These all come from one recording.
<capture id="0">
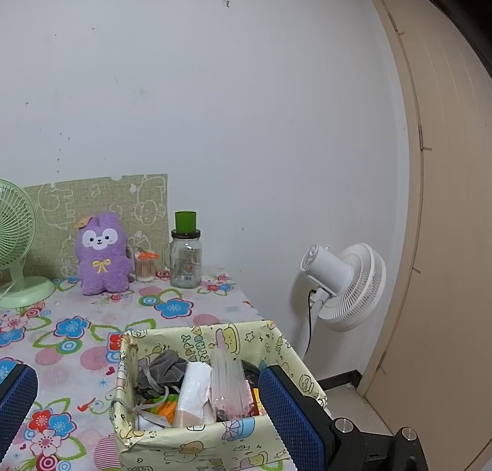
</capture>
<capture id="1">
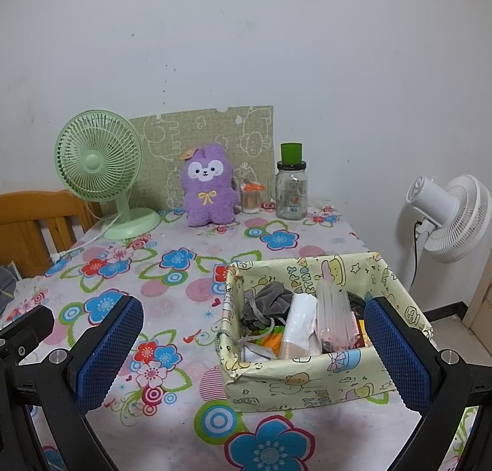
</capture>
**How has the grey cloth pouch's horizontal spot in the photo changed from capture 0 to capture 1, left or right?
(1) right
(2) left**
(1)

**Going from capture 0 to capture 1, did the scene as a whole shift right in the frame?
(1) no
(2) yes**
(2)

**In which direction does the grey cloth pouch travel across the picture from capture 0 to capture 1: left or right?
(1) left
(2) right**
(2)

